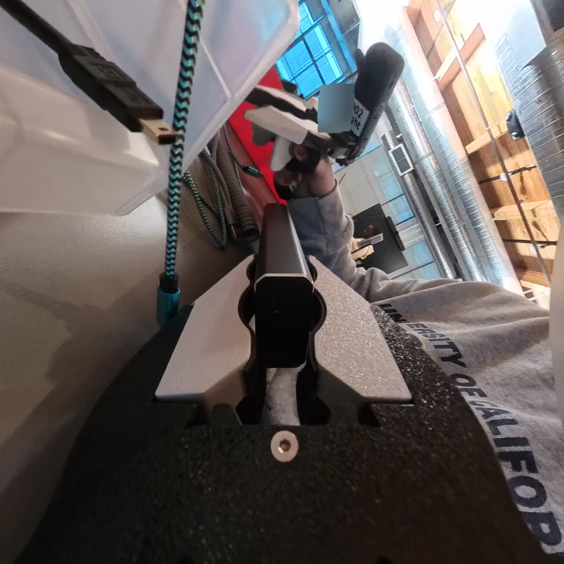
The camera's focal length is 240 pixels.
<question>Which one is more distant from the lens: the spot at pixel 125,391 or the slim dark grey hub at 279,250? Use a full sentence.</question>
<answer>Depth comparison of the spot at pixel 125,391 and the slim dark grey hub at 279,250: the farther is the slim dark grey hub at 279,250.</answer>
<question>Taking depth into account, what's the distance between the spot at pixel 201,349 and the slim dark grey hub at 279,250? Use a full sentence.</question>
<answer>The distance from the spot at pixel 201,349 to the slim dark grey hub at 279,250 is 0.060 m.</answer>
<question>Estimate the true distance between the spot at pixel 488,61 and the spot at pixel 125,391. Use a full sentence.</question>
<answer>The Euclidean distance from the spot at pixel 488,61 to the spot at pixel 125,391 measures 5.214 m.</answer>
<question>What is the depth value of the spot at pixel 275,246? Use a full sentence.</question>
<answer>The camera depth at the spot at pixel 275,246 is 0.119 m.</answer>
